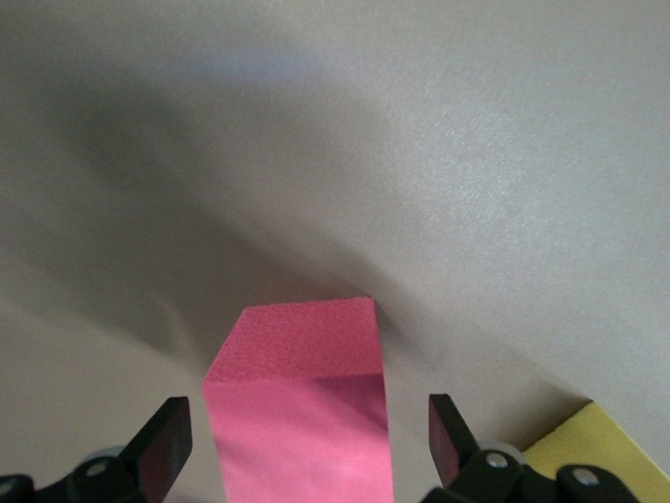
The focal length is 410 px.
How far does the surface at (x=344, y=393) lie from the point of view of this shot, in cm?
12.7 centimetres from the camera.
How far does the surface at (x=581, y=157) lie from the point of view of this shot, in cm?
16.2 centimetres from the camera.
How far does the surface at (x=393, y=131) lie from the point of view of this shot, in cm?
16.1 centimetres from the camera.
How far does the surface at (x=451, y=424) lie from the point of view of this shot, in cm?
12.6 centimetres from the camera.
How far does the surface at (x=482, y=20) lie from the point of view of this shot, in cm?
15.0 centimetres from the camera.
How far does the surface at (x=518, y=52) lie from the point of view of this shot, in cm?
15.2 centimetres from the camera.
